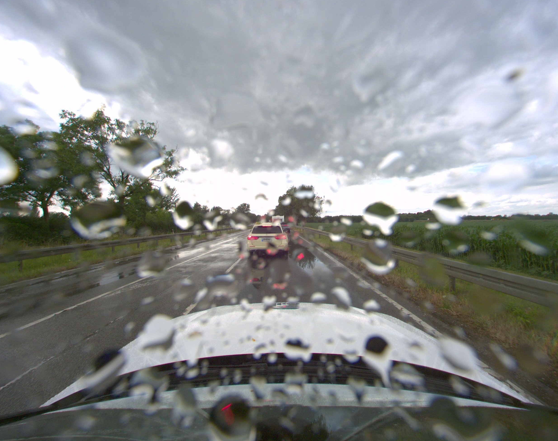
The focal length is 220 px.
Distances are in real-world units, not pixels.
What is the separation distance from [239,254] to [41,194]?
28427 millimetres

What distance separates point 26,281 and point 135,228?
3393cm

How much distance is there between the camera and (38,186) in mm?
20558

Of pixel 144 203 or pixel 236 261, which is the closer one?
pixel 236 261

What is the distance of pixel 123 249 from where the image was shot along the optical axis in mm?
13209

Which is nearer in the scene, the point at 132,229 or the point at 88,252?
the point at 88,252

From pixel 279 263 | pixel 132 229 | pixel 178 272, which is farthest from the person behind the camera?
pixel 132 229

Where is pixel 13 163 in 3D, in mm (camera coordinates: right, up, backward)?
(-23916, 5088, -19621)

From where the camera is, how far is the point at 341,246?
11.8m

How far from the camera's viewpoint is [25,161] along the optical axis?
23.1m

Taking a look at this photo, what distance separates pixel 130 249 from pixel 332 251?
1123 centimetres

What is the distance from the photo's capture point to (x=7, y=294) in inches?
263

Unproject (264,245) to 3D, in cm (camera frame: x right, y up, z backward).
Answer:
(-60, -101, -897)

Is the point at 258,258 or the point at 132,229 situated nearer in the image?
the point at 258,258

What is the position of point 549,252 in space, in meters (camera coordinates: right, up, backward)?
(10.82, -1.27, -8.77)

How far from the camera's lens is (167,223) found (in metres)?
43.5

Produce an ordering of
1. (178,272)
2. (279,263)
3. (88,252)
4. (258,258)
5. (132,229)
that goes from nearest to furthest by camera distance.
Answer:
1. (178,272)
2. (279,263)
3. (258,258)
4. (88,252)
5. (132,229)

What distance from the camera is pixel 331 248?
11280 millimetres

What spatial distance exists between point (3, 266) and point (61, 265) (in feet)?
5.65

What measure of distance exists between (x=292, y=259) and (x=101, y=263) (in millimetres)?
8045

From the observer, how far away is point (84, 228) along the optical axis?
27.6 m

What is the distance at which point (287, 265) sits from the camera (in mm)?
8809

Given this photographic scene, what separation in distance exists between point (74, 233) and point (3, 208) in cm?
681
